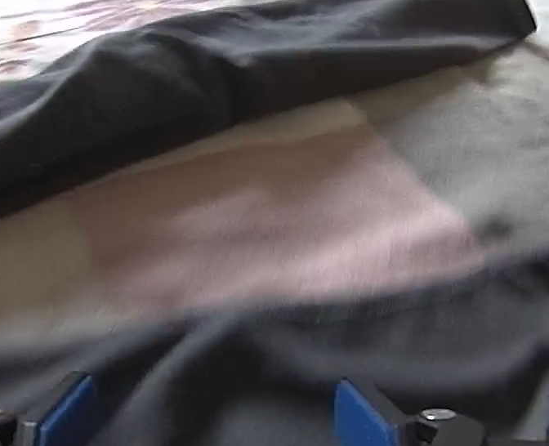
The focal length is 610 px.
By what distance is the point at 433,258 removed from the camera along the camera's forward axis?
26.8 centimetres

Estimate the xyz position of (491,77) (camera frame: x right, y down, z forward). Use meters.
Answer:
(0.156, -0.104, 0.409)

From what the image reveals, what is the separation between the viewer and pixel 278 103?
0.320 meters

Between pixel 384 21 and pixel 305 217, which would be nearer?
pixel 305 217

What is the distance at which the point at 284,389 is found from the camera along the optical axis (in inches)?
7.87

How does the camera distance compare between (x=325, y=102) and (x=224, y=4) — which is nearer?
(x=325, y=102)

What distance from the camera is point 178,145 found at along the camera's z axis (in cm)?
29.0

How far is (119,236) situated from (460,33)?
1.072ft

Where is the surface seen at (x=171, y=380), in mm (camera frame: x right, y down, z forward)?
(-33, 51, 190)

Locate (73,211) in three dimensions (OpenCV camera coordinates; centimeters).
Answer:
(-8.4, -0.5, 24.8)

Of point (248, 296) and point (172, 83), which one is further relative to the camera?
point (172, 83)

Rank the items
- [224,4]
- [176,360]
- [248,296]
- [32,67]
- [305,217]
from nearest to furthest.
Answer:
[176,360] < [248,296] < [305,217] < [32,67] < [224,4]

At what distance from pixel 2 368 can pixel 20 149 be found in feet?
0.310

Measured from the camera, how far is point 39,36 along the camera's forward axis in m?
0.352

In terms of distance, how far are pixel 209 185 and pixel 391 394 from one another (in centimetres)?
12.7

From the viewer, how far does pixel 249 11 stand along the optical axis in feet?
1.326

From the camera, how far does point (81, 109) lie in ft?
0.811

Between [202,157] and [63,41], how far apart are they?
140 millimetres

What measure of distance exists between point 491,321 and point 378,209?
0.257ft

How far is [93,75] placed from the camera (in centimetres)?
25.2

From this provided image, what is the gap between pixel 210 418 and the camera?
18.8cm

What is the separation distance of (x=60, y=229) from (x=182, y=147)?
78mm

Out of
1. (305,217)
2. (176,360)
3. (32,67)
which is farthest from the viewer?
(32,67)
